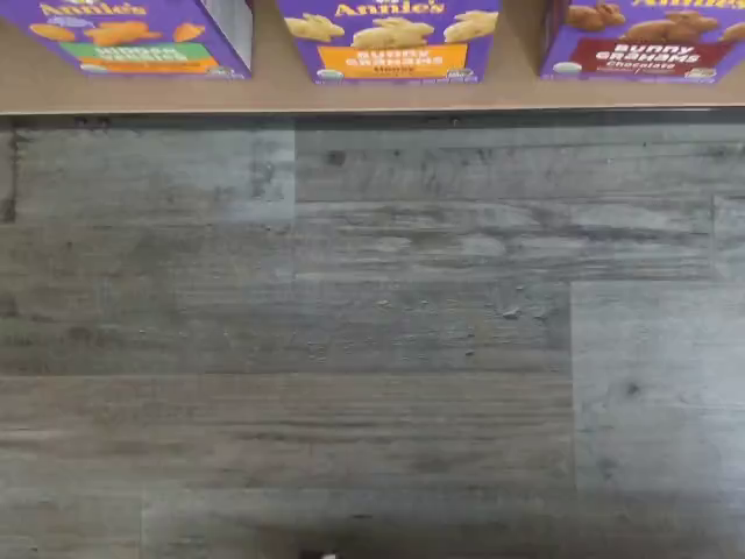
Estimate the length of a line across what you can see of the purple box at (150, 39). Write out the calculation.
Physical size ≈ 15.3 cm
Endpoints: (37, 39), (250, 39)
Size in pixels = 250 − 37 = 213 px
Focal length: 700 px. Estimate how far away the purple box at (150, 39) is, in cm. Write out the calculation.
Depth = focal length × physical size ÷ size in pixels = 700 × 15.3 ÷ 213 = 50.3 cm
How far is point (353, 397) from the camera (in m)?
0.63
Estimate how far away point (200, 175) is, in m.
0.65
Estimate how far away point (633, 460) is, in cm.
61.3
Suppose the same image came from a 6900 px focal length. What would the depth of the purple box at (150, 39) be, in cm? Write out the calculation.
Depth = focal length × physical size ÷ size in pixels = 6900 × 15.3 ÷ 213 = 495.6 cm
